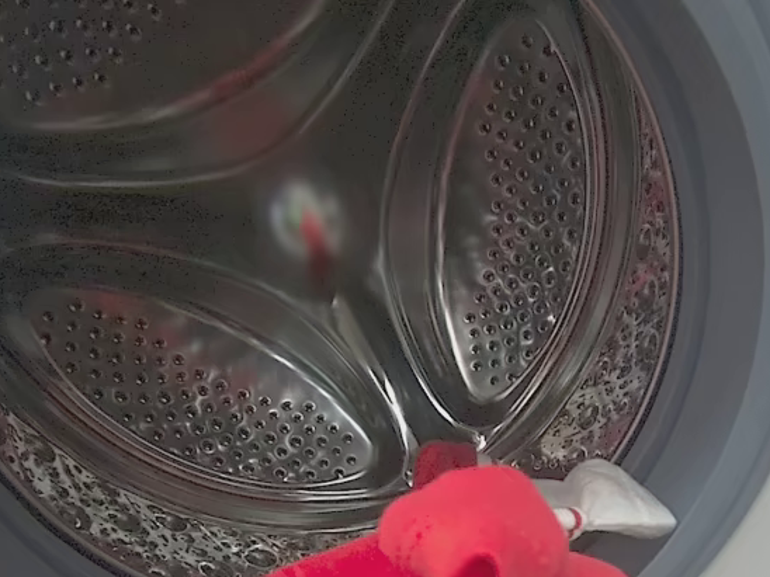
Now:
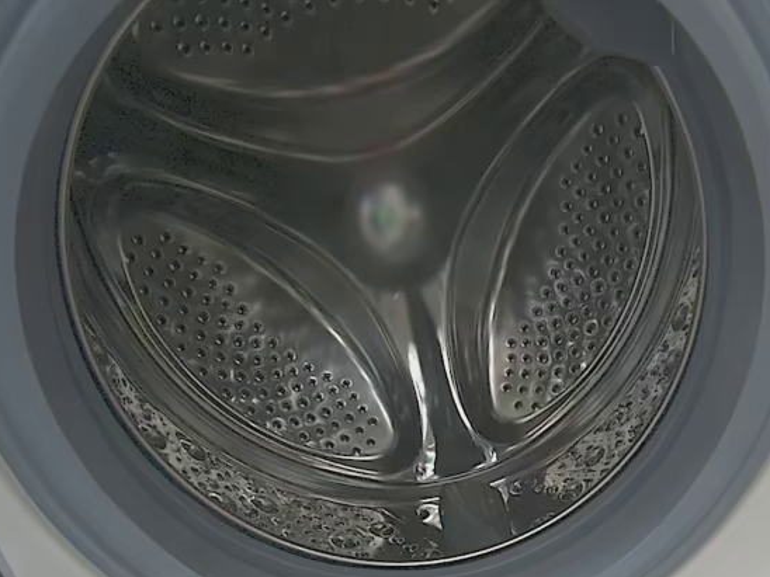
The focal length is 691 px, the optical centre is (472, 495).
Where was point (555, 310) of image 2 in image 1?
[507, 270]
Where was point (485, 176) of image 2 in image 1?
[397, 145]
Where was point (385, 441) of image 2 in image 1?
[366, 455]
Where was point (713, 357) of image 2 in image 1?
[715, 294]
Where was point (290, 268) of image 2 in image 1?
[216, 302]
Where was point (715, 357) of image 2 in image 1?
[719, 294]
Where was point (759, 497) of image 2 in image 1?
out of view
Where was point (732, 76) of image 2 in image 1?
out of view
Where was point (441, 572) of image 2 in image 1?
out of view
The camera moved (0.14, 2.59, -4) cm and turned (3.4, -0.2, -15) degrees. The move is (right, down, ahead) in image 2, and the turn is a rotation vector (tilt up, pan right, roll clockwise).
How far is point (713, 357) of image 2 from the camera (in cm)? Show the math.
Same point in image 1: (715, 294)
Lens distortion: small
Corrected for the turn = (715, 294) rotated by (-3.4, 0.2, 15) degrees = (753, 406)
Shift in y = 406 - 357 = 49 px
Pixels from centre = 406 - 495 = -89 px
Depth = (focal length * move down - pixels from centre * move ahead) / shift = (691 * 2.59 - (-89) * (-4)) / 49 = (1789.69 - 356) / 49 = 1433.69 / 49 = 29.3 cm
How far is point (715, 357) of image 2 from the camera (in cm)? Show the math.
Same point in image 1: (719, 294)
Lens distortion: small
Corrected for the turn = (719, 294) rotated by (-3.4, 0.2, 15) degrees = (756, 407)
Shift in y = 407 - 357 = 50 px
Pixels from centre = 407 - 495 = -88 px
Depth = (focal length * move down - pixels from centre * move ahead) / shift = (691 * 2.59 - (-88) * (-4)) / 50 = (1789.69 - 352) / 50 = 1437.69 / 50 = 28.8 cm
